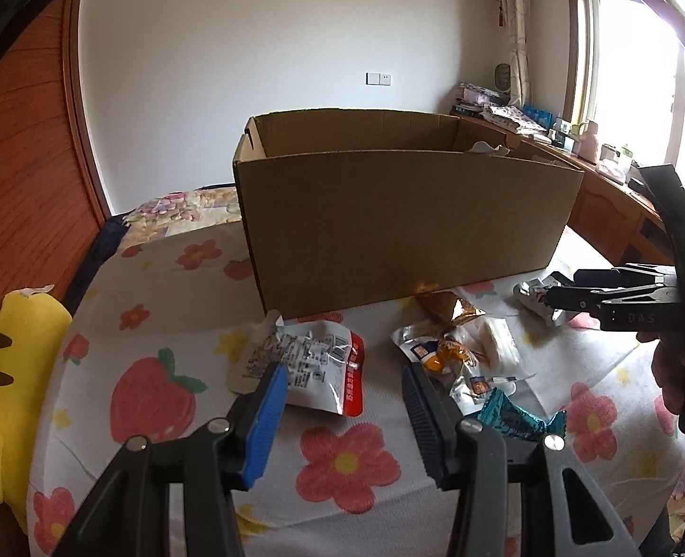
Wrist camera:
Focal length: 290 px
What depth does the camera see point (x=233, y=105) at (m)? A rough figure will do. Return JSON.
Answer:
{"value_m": 1.48}
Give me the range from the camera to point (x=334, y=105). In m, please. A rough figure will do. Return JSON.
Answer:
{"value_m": 1.66}
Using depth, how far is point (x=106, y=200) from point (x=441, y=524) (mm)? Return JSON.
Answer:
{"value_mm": 2235}
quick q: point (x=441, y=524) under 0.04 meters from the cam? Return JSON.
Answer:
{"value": false}
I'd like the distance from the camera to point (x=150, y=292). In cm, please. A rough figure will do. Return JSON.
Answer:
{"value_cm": 24}
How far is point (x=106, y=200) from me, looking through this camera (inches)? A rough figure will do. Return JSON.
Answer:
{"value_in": 57}
